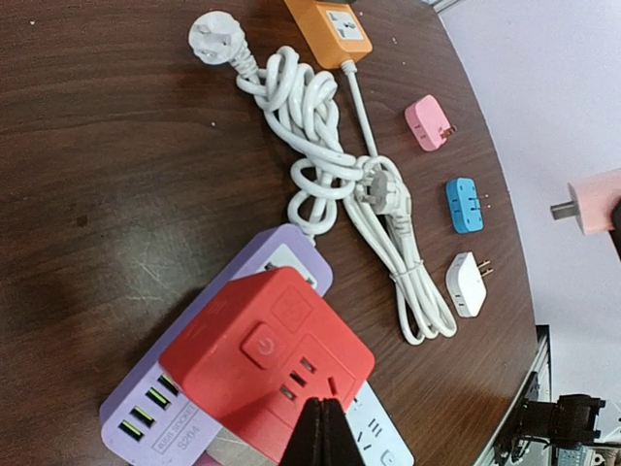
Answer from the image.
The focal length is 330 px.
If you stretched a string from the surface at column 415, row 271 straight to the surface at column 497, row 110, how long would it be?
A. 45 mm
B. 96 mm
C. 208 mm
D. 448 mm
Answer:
D. 448 mm
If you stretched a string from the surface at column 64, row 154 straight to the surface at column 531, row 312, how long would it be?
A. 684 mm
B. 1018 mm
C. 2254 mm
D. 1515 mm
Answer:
A. 684 mm
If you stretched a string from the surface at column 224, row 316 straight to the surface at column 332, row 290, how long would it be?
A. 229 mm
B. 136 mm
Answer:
B. 136 mm
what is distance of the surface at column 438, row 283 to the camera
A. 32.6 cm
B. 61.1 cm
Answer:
A. 32.6 cm
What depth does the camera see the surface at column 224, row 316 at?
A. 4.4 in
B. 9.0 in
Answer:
A. 4.4 in
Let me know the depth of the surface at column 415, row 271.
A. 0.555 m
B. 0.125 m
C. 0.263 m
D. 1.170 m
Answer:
C. 0.263 m
